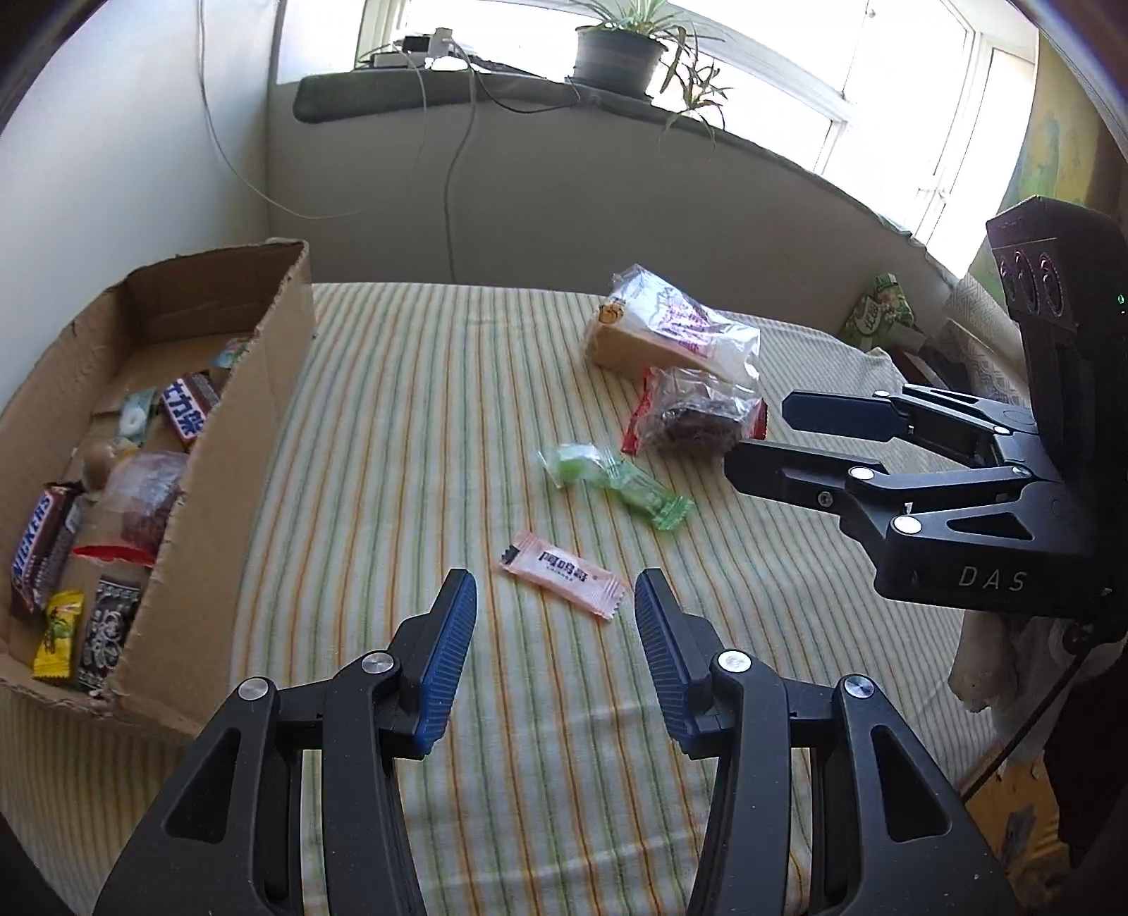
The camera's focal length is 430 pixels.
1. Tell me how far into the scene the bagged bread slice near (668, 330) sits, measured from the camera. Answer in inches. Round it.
About 10 in
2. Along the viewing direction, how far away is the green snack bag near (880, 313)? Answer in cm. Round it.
About 72 cm
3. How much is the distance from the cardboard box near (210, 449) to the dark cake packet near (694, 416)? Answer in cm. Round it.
About 22 cm
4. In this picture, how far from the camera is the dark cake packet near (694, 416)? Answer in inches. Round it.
About 9 in
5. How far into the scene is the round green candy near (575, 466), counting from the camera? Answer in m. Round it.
About 0.20 m
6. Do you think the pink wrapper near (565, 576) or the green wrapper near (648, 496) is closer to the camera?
The pink wrapper
